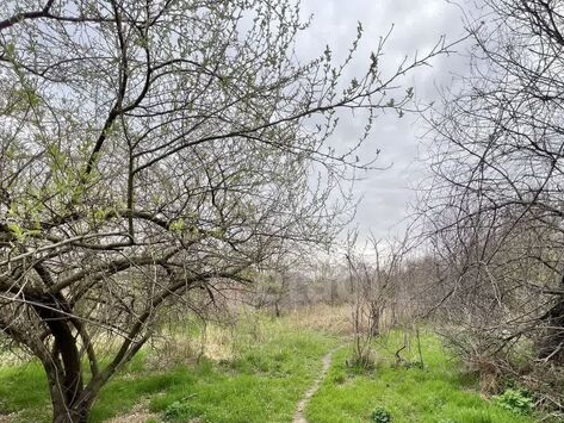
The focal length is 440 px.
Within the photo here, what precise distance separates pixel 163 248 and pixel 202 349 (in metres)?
6.26

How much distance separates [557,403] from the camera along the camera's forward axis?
207 inches

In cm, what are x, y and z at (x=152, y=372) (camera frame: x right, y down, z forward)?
(-284, 354, 1001)

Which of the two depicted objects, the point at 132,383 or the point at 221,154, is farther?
the point at 132,383

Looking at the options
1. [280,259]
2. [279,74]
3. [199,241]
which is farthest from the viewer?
[280,259]

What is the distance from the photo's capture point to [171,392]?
8.13 meters

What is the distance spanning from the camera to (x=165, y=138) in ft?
14.1

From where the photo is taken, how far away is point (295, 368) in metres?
10.1

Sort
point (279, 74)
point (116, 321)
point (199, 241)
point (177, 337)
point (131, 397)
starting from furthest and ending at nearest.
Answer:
point (177, 337) > point (131, 397) > point (116, 321) > point (199, 241) > point (279, 74)

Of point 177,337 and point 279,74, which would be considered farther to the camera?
point 177,337

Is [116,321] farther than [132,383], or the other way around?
[132,383]

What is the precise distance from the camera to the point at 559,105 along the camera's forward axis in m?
5.38

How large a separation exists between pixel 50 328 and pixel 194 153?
3524 millimetres

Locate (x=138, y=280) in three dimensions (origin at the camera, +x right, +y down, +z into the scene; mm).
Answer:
(-1564, 761, 5022)

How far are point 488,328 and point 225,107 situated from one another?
3784 mm

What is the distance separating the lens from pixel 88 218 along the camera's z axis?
139 inches

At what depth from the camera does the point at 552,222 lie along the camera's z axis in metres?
5.82

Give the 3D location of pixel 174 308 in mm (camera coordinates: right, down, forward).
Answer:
(-1486, 1349, 6329)

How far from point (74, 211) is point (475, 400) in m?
6.14

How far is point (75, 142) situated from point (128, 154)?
17.6 inches

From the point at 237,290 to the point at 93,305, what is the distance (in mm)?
1974

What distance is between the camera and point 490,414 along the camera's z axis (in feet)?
18.5

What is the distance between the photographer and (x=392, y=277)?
435 inches
